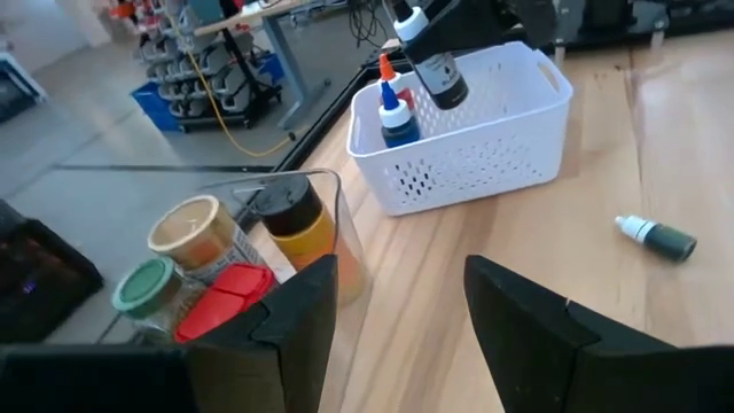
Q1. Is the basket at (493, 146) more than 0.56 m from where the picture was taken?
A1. no

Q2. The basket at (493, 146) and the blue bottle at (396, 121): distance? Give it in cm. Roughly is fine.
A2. about 9 cm

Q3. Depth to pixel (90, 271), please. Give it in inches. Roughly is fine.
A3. about 77 in

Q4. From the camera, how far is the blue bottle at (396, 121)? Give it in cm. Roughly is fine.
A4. about 34 cm

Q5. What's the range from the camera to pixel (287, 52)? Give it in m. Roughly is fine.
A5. about 2.69 m

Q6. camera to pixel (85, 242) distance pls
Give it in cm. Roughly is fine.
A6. about 238 cm

